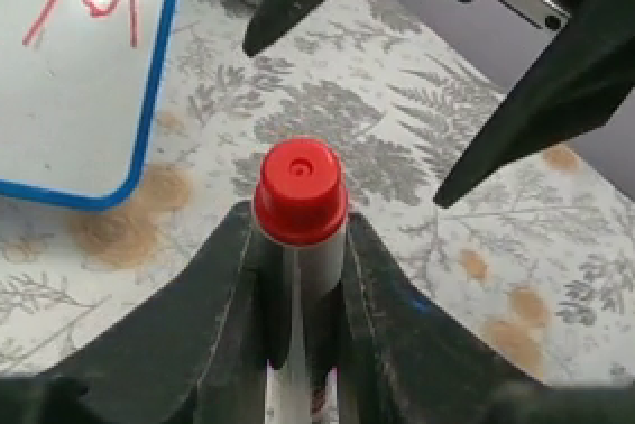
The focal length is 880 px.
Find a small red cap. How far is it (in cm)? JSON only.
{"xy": [299, 200], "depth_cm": 9.5}
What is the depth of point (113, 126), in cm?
37.9
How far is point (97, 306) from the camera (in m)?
0.37
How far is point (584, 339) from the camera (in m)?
0.50
